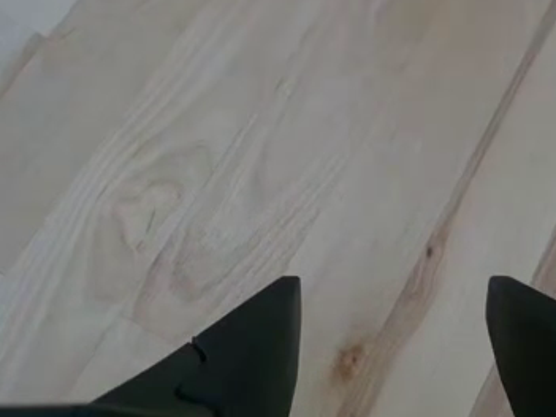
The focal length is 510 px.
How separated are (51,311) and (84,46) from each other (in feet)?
0.366

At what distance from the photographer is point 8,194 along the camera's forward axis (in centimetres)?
22.0

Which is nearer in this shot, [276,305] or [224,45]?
[276,305]

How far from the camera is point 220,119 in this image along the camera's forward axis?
0.224 metres

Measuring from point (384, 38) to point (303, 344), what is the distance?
13.9 centimetres

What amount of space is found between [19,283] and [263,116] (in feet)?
0.378

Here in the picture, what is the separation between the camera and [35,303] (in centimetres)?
20.9

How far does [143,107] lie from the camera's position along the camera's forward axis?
226mm

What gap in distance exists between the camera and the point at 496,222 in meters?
0.207

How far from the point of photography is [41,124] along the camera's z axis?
0.742ft

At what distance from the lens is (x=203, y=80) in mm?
228

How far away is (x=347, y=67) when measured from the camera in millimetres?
227

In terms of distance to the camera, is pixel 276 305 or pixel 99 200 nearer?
pixel 276 305

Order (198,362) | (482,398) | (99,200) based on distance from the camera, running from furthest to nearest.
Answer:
(99,200) → (482,398) → (198,362)

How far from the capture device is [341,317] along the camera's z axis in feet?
0.662

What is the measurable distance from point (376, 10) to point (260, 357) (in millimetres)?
200

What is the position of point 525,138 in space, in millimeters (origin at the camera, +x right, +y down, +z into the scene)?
(110, -31, 215)

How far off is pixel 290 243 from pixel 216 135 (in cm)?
5.6

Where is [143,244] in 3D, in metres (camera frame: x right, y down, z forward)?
(-0.052, 0.014, 0.213)

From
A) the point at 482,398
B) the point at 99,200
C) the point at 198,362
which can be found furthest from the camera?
the point at 99,200

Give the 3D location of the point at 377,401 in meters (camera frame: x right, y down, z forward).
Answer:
(0.039, 0.075, 0.193)

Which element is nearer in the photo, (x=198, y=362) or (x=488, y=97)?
(x=198, y=362)

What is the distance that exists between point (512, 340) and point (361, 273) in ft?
0.389
